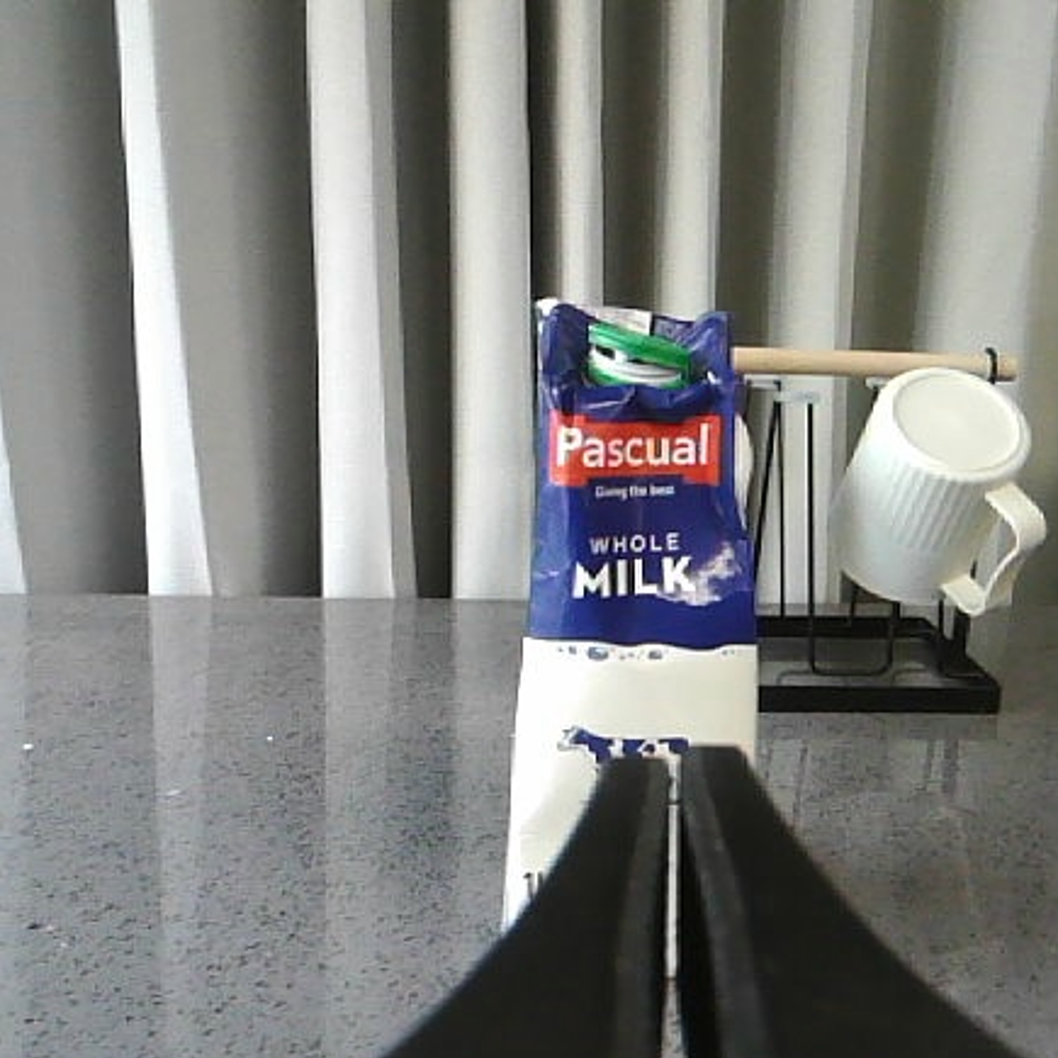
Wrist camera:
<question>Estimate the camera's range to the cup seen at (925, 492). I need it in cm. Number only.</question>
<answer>55.4</answer>
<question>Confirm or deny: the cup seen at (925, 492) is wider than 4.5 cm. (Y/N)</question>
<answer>Y</answer>
